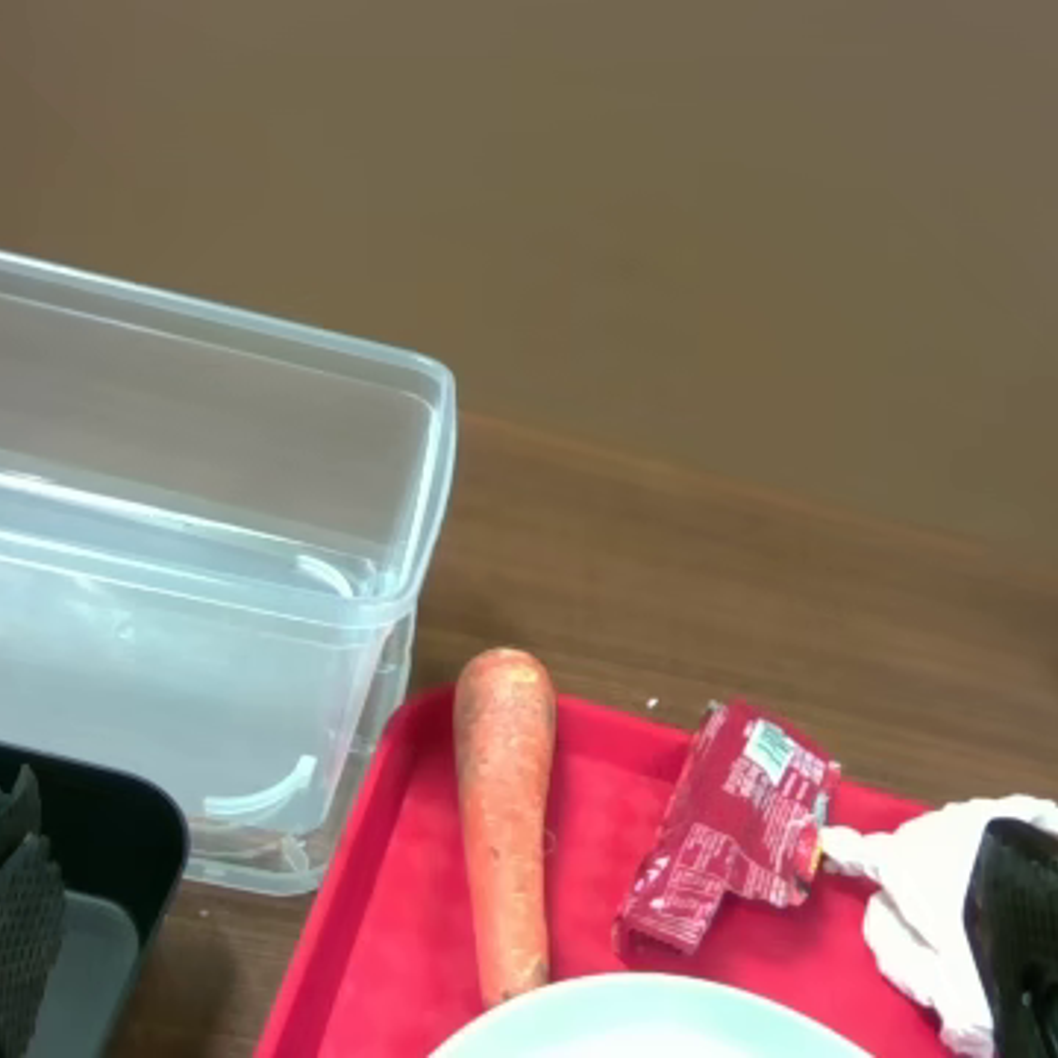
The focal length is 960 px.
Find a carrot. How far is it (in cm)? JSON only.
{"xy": [506, 700], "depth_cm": 32.2}
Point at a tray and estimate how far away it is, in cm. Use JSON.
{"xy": [377, 997], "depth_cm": 26.0}
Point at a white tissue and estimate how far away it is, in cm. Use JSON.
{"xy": [918, 862], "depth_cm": 31.5}
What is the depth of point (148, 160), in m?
0.564
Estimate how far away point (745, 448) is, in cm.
62.8
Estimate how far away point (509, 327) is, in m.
0.598
